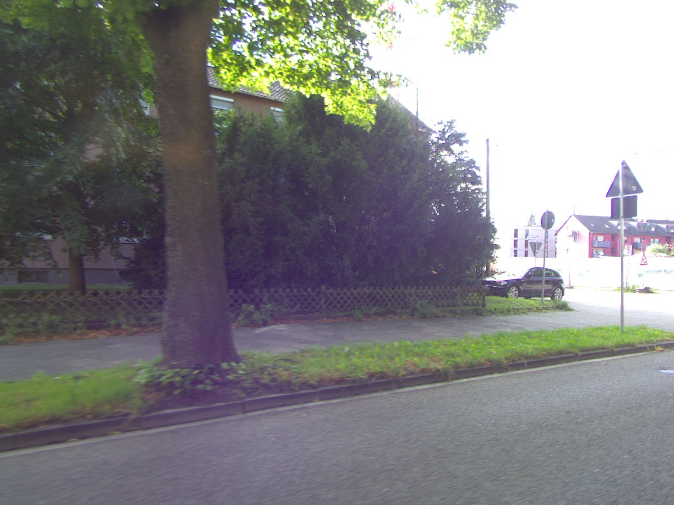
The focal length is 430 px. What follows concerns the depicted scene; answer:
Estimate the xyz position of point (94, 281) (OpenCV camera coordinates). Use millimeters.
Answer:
(-10335, 1179, 19087)

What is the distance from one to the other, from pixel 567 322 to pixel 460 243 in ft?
13.0

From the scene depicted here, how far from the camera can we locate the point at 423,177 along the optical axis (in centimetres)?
1187

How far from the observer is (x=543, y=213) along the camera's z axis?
543 inches

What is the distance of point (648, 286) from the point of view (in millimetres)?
24689

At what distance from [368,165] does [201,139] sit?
8.02m

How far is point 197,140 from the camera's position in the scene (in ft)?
15.7

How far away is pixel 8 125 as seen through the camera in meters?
11.5

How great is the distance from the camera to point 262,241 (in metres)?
10.4

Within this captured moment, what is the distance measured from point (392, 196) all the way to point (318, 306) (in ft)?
12.9

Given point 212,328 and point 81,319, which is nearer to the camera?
point 212,328

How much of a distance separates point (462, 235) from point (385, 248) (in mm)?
2346

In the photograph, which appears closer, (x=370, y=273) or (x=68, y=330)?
(x=68, y=330)

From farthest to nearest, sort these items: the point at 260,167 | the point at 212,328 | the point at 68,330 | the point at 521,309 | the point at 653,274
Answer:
the point at 653,274
the point at 521,309
the point at 260,167
the point at 68,330
the point at 212,328

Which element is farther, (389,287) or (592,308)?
(592,308)

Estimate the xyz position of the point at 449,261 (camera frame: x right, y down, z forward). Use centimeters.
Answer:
(409, 32, 1567)

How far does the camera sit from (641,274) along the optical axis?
25.1m

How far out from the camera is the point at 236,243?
1027cm

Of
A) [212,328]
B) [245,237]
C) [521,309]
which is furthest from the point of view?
[521,309]

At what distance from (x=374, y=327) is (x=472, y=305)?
400 cm

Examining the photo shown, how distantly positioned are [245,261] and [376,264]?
11.5ft

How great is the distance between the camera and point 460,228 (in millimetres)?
12302

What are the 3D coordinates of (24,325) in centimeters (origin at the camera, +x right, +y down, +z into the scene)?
(-513, 116, 739)
